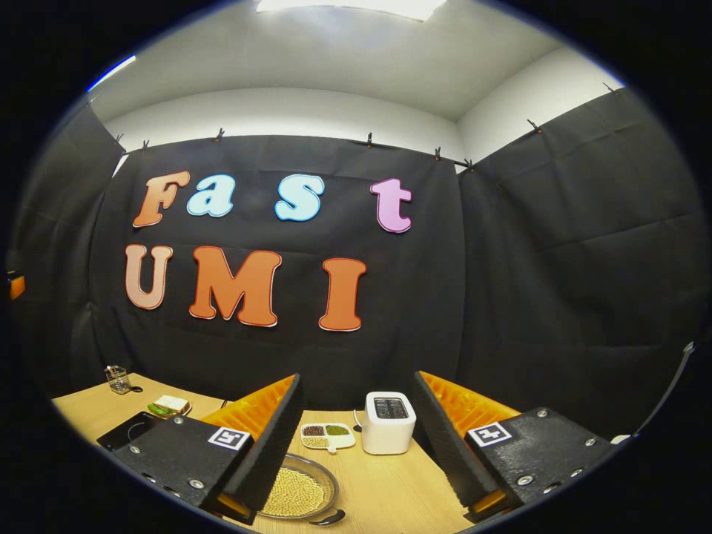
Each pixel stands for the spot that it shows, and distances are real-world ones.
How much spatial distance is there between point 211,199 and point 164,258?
0.315m

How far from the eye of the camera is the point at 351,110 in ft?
3.938

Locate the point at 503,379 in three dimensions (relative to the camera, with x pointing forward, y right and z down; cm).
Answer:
(66.6, 53.3, 43.4)

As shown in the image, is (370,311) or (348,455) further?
(370,311)

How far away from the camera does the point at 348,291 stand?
2.704 ft

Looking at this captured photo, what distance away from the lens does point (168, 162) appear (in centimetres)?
77.7

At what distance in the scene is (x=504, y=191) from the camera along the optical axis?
0.826 metres

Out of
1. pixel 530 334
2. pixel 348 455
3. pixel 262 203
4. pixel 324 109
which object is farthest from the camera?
pixel 324 109

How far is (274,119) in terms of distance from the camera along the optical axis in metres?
1.091

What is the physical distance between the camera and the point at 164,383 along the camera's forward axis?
63.8cm

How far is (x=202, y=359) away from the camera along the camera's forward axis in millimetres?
693

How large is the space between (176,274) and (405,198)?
94.3 cm

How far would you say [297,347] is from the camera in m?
0.764

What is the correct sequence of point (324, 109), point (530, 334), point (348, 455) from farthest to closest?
1. point (324, 109)
2. point (530, 334)
3. point (348, 455)

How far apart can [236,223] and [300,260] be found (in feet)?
0.930

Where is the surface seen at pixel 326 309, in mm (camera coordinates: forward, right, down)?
(801, -97, 159)

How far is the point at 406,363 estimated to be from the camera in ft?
2.698

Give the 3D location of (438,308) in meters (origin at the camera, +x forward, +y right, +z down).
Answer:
(0.881, 0.317, 0.174)

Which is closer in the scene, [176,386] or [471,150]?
[176,386]

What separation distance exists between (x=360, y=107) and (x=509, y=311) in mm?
1470

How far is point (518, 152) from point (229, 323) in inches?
53.29

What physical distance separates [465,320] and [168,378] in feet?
4.071

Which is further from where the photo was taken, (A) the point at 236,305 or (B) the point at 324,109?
(B) the point at 324,109
